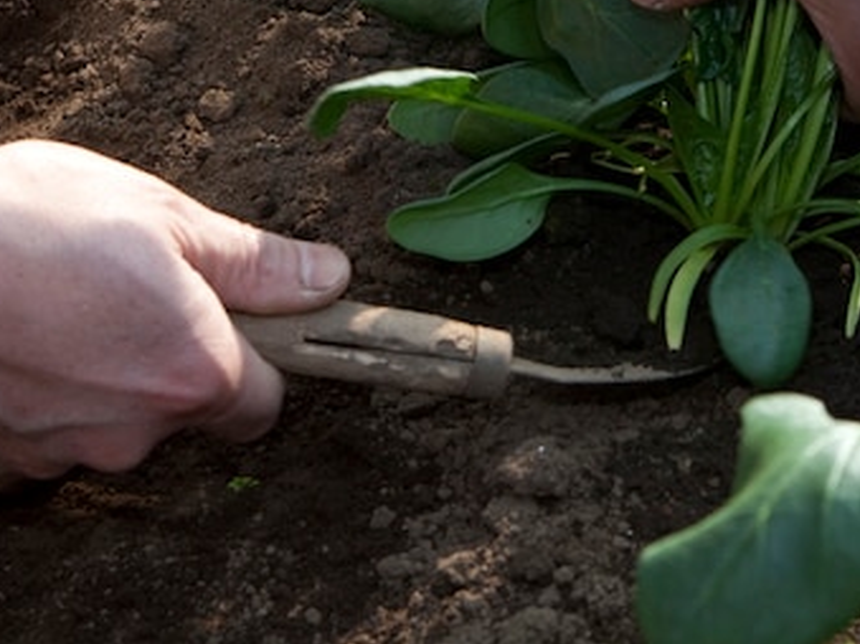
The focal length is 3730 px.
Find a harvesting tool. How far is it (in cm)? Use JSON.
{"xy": [424, 353], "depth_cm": 104.6}
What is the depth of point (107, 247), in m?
0.988
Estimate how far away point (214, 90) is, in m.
1.191
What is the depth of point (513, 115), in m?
1.090
